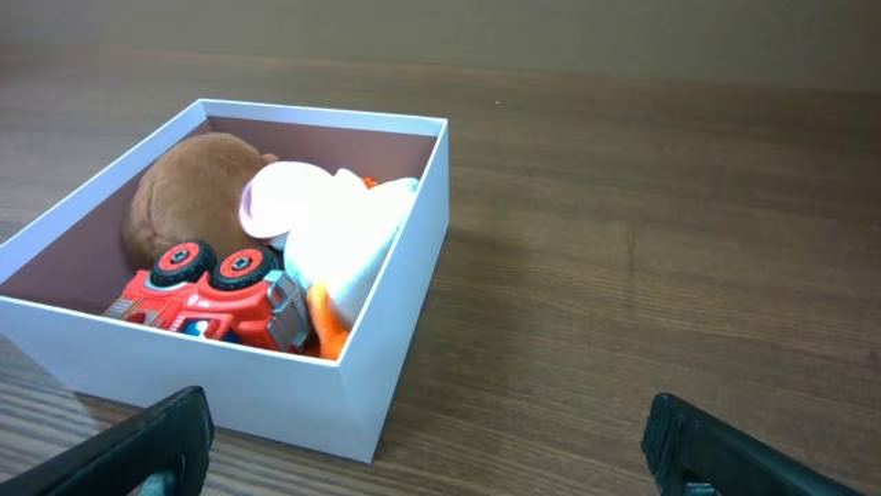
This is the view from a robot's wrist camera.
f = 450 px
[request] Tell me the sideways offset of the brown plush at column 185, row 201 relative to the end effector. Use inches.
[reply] left: 5.9 inches
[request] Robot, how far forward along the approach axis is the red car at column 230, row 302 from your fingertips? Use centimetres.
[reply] ~11.4 centimetres
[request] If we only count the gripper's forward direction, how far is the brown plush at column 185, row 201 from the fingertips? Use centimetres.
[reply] ~17.8 centimetres
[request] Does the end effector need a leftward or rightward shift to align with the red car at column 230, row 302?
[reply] left
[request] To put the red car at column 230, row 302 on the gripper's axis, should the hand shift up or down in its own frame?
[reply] down
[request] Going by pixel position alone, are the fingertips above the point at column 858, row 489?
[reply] yes
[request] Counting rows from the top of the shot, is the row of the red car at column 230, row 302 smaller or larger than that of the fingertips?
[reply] smaller
